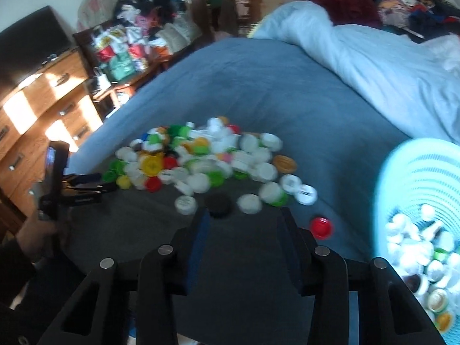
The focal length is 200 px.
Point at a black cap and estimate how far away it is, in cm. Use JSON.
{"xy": [218, 205], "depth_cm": 29.8}
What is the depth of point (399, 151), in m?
0.21
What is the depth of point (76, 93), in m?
0.86
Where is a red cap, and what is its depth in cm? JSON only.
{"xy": [322, 227], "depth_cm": 26.5}
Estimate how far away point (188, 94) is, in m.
0.63
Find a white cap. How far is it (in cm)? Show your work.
Location: (250, 203)
Edges: (239, 209), (259, 199)
Apparent size = sqrt((259 - 239)^2 + (209 - 199)^2) = 22 px
True size: about 3.3 cm
Depth = focal length * true size / apparent size = 200 * 3.3 / 22 = 30.0 cm
